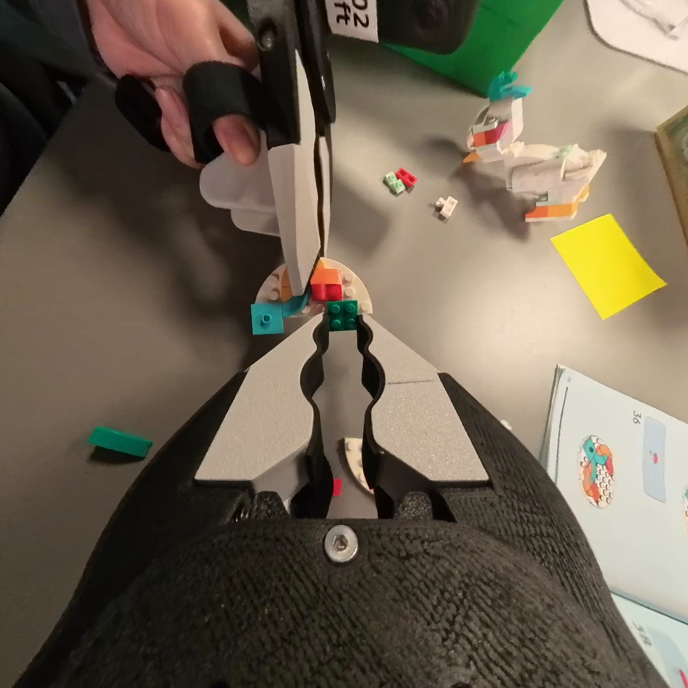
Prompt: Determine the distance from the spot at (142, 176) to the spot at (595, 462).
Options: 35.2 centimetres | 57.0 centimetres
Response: 35.2 centimetres

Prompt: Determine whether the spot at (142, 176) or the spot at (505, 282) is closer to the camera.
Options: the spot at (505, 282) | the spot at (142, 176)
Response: the spot at (142, 176)

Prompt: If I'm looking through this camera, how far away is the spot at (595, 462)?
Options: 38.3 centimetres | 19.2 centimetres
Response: 19.2 centimetres

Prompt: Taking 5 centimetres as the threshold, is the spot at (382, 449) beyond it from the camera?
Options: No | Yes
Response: Yes

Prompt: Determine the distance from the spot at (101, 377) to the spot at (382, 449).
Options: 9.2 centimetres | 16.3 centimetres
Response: 16.3 centimetres

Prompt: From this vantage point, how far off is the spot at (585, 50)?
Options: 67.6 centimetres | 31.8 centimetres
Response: 31.8 centimetres

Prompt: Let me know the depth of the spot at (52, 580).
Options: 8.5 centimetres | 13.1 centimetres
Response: 13.1 centimetres

